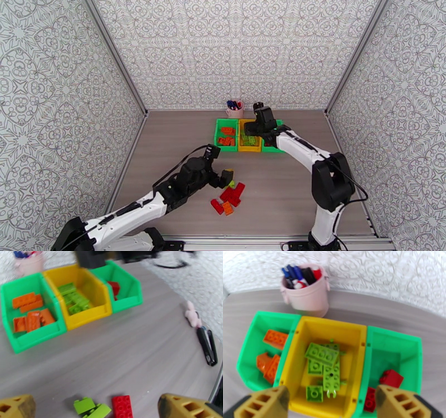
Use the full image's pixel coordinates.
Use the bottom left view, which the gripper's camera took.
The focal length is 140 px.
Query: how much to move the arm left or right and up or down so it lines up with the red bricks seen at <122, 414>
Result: 1.9 inches to the right, 5.5 inches down
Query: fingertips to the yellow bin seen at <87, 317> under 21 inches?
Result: yes
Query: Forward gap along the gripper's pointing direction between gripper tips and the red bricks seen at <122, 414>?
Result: 2.9 inches
